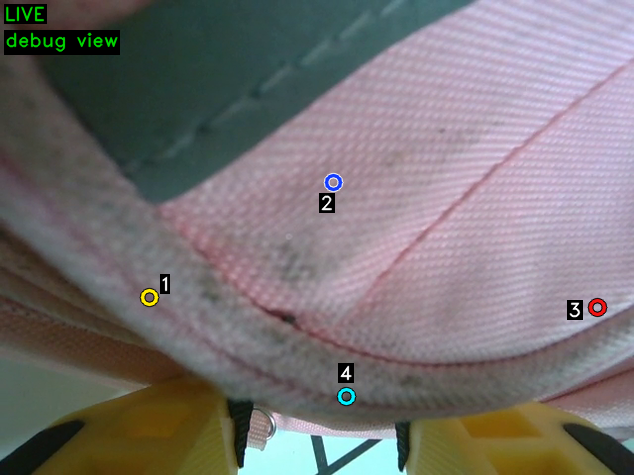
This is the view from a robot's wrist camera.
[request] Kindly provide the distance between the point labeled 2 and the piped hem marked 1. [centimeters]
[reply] 3.0 cm
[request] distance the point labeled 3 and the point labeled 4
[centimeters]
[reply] 4.9 cm
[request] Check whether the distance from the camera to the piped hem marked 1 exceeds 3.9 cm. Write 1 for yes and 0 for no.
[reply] 1
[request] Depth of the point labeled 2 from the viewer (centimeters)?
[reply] 5.6 cm
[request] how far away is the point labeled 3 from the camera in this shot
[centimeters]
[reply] 7.0 cm
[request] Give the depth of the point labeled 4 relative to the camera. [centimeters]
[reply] 5.9 cm
